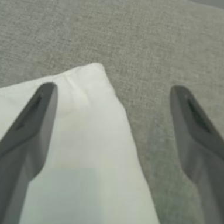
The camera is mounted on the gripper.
1. Which object lies further away from the lens, the point at (182, 209) or the point at (217, 153)?
(A) the point at (217, 153)
(B) the point at (182, 209)
B
2. How far is the point at (220, 174) to the point at (217, 153), in cm?
0.6 cm
3. Find which of the point at (171, 75) and the point at (165, 190) lies farther from the camera.
(A) the point at (171, 75)
(B) the point at (165, 190)
A
4. Guess how far the point at (220, 174) is from the lens.
(A) 12.8 cm
(B) 4.1 cm
(C) 22.7 cm
(D) 7.2 cm
D
5. Checking: how far is the point at (216, 82) from the point at (105, 206)?
(A) 8.6 cm
(B) 5.7 cm
(C) 12.9 cm
(D) 3.8 cm
A
6. Depth estimate for the point at (105, 206), please.
(A) 23.9 cm
(B) 11.9 cm
(C) 6.0 cm
B
7. Kindly provide the distance between the point at (171, 75) and the point at (182, 209).
(A) 3.9 cm
(B) 6.6 cm
(C) 11.2 cm
B
